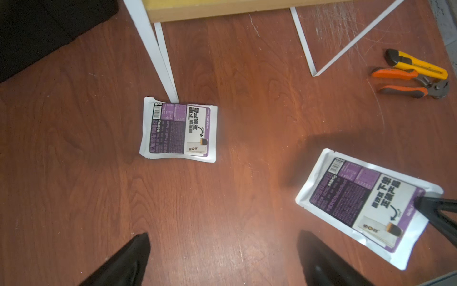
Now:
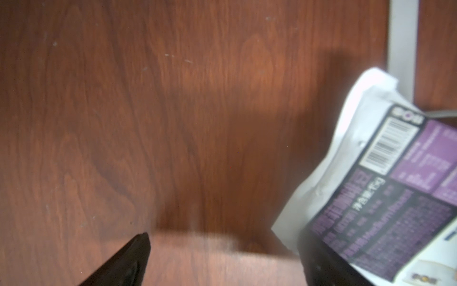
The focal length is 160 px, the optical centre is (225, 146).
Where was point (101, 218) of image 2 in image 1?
[67, 161]
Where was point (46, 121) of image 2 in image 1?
[41, 123]
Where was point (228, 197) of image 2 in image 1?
[126, 139]
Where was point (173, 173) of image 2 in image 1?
[102, 134]
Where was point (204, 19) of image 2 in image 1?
[111, 82]
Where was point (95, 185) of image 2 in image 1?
[65, 146]
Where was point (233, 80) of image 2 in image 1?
[123, 99]
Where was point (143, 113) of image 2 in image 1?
[88, 114]
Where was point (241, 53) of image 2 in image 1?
[126, 90]
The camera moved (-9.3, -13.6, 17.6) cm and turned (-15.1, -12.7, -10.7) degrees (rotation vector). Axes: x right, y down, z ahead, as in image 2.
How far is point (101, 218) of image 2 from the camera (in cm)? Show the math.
Same point in image 1: (67, 161)
Lens distortion: small, but non-square pixels can throw off triangulation
Depth by eye ~ 11.0 cm
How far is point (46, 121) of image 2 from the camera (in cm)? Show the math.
Same point in image 1: (41, 123)
Lens distortion: small
Without the rotation = (41, 123) rotated by (15.1, 12.7, 10.7) degrees = (105, 58)
Shift in y = 58 - 121 = -63 px
Pixels from centre = 58 - 146 = -88 px
Depth = (focal length * move down - pixels from centre * move ahead) / shift = (160 * (-13.6) - (-88) * 17.6) / (-63) = (-2176 - (-1548.8)) / (-63) = -627.2 / (-63) = 10.0 cm
